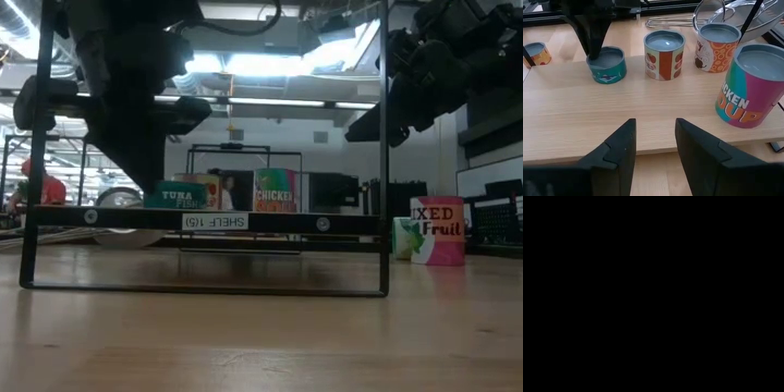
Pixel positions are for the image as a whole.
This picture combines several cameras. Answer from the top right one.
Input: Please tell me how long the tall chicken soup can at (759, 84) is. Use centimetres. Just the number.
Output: 10.4
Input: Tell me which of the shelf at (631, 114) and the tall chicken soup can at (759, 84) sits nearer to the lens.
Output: tall chicken soup can
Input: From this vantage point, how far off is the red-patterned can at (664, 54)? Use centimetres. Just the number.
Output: 25.8
